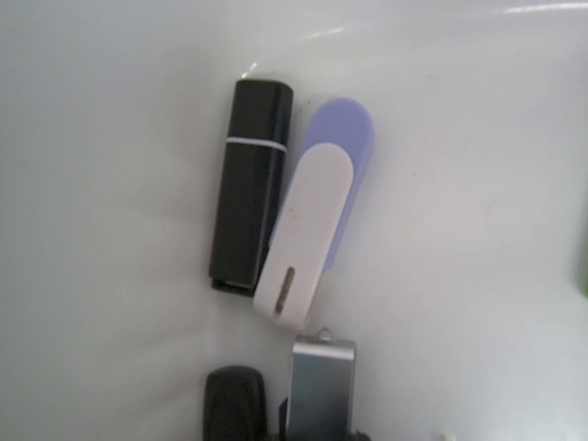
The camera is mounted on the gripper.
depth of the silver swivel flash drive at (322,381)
That's 8.6 centimetres.
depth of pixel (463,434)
That's 9.0 centimetres.
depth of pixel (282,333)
That's 10.4 centimetres.
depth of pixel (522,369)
That's 8.7 centimetres.
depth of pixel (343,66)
That's 10.1 centimetres.
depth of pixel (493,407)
That's 8.9 centimetres.
